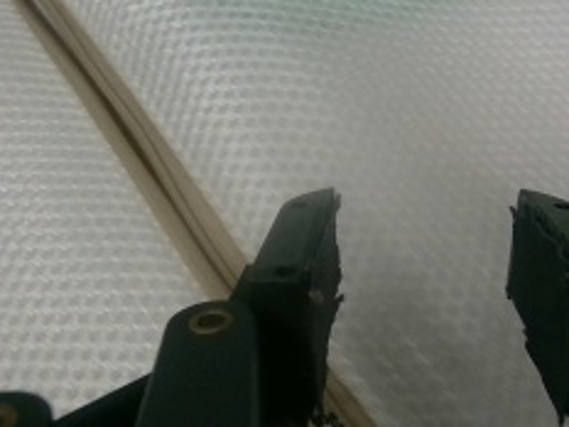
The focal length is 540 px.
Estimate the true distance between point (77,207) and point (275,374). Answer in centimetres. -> 10.5cm.
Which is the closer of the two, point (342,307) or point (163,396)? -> Point (163,396).
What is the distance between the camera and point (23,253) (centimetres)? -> 15.8cm.
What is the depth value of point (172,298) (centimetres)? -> 14.2cm.
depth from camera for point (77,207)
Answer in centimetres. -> 16.2cm.
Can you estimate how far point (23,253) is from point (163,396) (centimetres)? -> 11.3cm.
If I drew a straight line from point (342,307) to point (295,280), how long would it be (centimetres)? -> 6.3cm.
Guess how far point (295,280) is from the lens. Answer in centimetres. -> 7.5cm.
